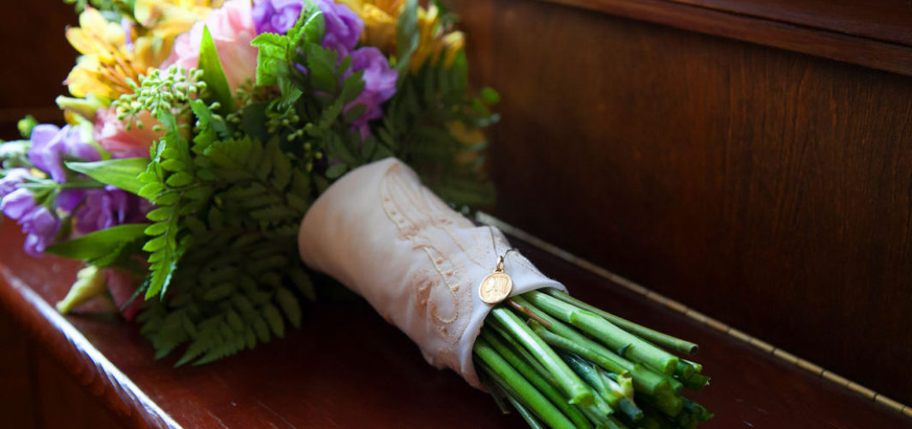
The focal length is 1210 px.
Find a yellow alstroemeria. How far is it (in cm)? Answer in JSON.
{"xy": [109, 57], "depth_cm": 73.3}
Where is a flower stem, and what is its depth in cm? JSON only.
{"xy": [606, 333], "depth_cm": 62.9}
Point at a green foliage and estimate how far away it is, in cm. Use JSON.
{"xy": [237, 256], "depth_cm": 75.0}
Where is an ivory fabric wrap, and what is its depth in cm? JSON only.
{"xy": [411, 258], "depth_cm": 69.1}
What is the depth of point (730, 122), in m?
0.719
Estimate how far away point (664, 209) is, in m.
0.773
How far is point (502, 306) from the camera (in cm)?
66.3
